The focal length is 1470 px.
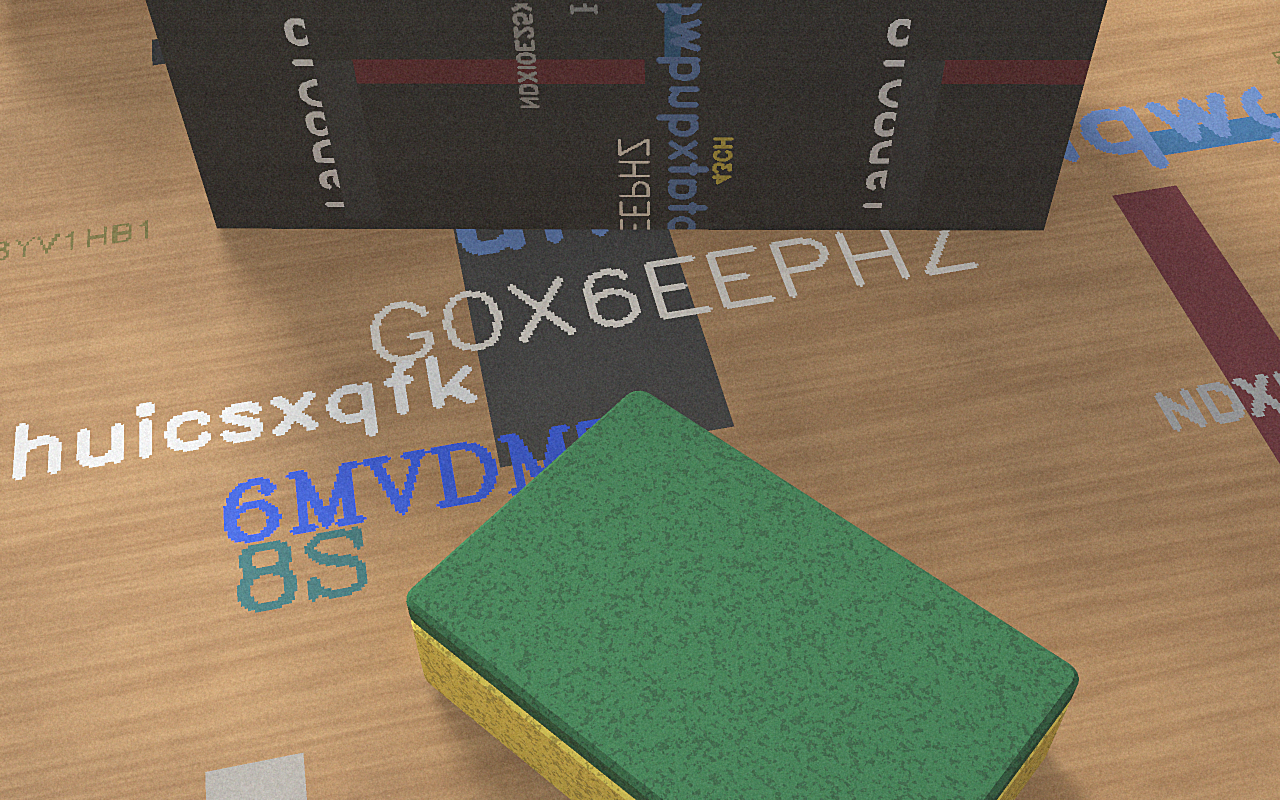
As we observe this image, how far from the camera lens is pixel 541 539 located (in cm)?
25.4

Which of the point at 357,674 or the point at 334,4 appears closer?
the point at 357,674

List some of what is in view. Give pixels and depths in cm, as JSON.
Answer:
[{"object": "sponge", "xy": [723, 637], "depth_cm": 24.1}]

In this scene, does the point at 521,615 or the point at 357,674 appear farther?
the point at 357,674

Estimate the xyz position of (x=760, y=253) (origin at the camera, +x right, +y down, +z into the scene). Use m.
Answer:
(0.028, -0.034, 0.337)

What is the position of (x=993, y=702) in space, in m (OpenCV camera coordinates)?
(0.056, 0.048, 0.233)

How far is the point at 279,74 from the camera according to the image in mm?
309

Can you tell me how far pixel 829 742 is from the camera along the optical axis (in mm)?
229

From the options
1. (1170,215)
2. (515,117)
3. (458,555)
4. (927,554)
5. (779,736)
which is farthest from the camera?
(1170,215)

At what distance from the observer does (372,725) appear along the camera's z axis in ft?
0.86

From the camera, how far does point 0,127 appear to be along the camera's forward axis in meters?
0.37

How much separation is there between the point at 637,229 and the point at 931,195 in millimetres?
67

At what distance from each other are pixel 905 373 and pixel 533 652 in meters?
0.12

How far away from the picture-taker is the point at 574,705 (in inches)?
9.18

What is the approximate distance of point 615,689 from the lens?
0.23 metres

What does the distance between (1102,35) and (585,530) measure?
22.2 centimetres

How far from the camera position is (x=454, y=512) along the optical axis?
0.956 feet

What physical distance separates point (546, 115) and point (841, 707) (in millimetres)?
147
